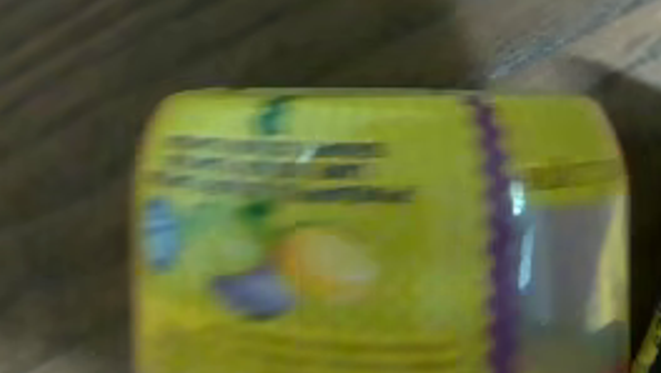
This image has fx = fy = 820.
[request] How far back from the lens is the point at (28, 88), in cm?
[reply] 12.9 cm
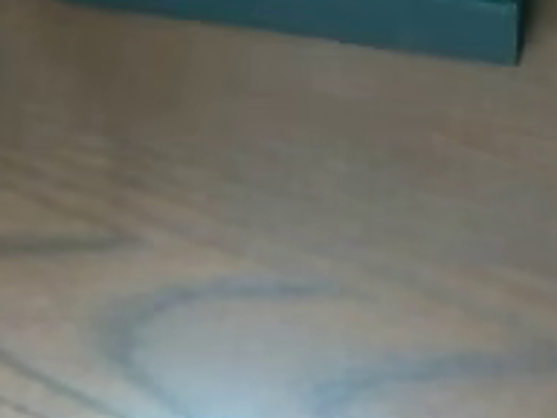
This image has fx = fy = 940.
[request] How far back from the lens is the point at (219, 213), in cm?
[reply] 41.1 cm
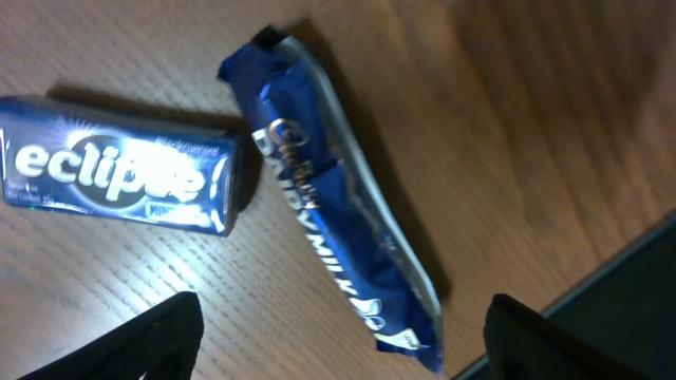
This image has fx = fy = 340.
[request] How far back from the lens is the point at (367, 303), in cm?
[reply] 13.3 cm
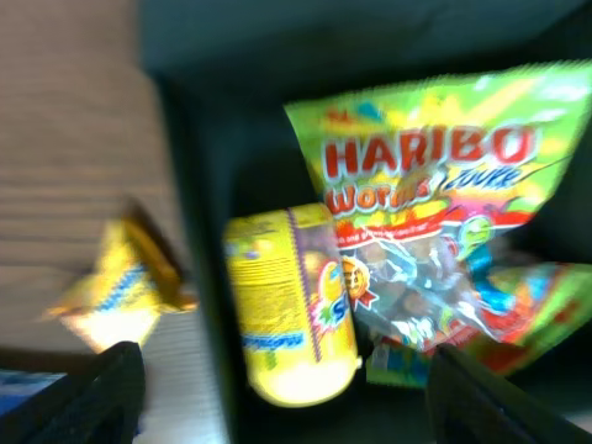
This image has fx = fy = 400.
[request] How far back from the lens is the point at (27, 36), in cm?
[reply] 23.0 cm
